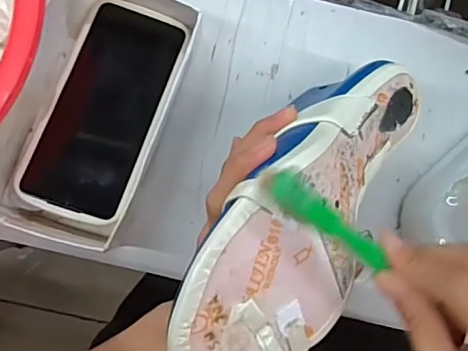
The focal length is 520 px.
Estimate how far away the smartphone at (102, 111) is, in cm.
38.7
